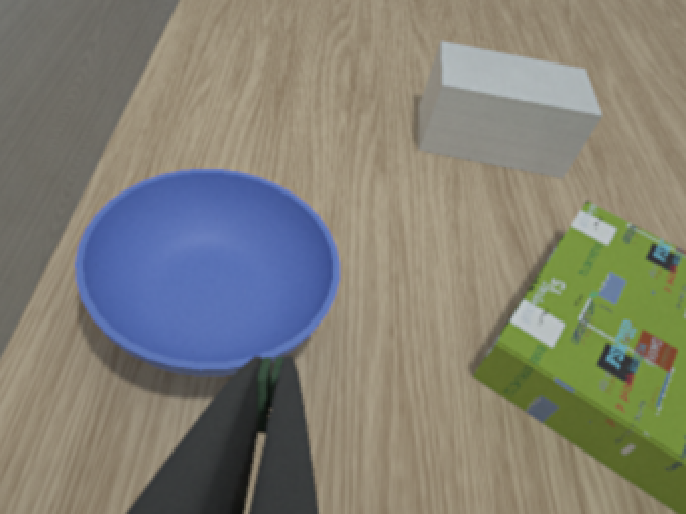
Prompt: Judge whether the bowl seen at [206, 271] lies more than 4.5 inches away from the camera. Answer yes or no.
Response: yes

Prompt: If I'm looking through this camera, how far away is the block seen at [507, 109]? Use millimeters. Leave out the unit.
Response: 352

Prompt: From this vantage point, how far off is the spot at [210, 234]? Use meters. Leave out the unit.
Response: 0.289

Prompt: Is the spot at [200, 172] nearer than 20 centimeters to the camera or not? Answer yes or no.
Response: no

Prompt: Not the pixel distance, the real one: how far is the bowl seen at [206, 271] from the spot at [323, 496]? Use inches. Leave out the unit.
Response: 4.6

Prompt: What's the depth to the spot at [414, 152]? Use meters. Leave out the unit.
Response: 0.378

